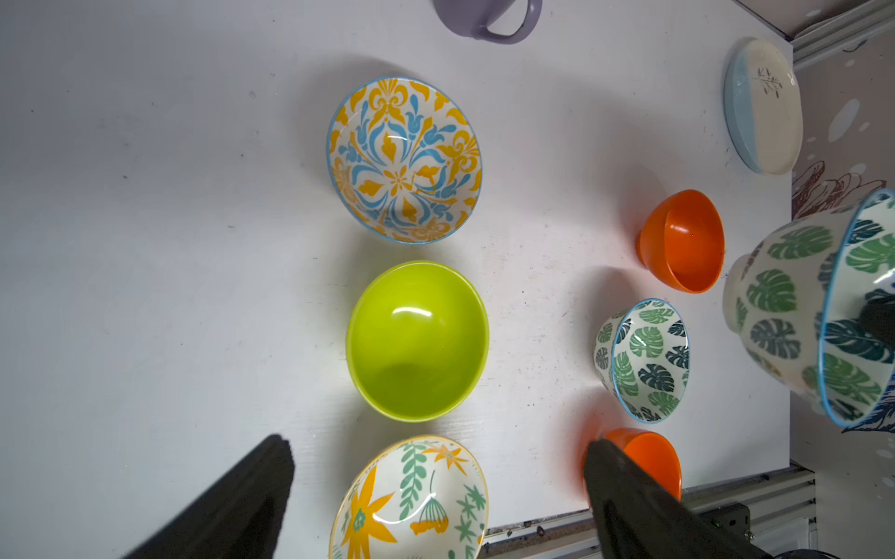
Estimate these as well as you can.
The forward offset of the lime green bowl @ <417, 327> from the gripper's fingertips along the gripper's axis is 17 centimetres.
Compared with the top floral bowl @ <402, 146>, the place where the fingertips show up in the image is lower.
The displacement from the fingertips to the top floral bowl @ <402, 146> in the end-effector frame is 4 centimetres to the left, 6 centimetres up and 24 centimetres forward.
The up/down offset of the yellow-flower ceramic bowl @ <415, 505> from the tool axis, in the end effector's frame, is 21 centimetres down.
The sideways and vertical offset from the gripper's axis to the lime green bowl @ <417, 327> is 2 centimetres to the left and 8 centimetres down.
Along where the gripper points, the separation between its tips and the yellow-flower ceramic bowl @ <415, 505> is 10 centimetres.
